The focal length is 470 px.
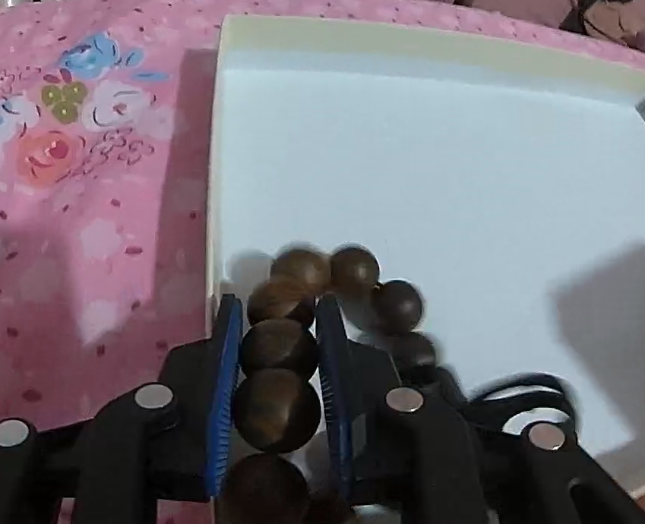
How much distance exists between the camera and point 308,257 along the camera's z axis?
0.472 ft

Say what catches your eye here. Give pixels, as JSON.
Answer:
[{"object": "black cord", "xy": [528, 396]}]

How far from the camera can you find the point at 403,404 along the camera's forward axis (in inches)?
3.10

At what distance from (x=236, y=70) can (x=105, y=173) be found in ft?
0.309

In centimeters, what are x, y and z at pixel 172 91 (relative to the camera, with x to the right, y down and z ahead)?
(-7.4, -8.4, 21.3)

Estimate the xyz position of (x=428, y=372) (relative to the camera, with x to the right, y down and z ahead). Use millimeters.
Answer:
(33, 35, 142)

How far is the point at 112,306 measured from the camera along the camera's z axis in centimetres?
14.8

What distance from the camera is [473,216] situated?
0.653 ft

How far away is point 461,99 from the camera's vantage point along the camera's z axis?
0.247 m

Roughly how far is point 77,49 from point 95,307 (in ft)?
0.482

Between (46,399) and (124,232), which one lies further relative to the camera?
(124,232)

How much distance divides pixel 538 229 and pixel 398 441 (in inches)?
6.29

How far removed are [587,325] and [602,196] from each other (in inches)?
3.46

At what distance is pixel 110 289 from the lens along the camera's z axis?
0.151 meters

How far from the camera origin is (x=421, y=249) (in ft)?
0.607

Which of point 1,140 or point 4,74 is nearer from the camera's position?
point 1,140

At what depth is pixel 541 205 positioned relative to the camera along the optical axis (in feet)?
0.692

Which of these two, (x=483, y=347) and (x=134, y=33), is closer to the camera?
(x=483, y=347)
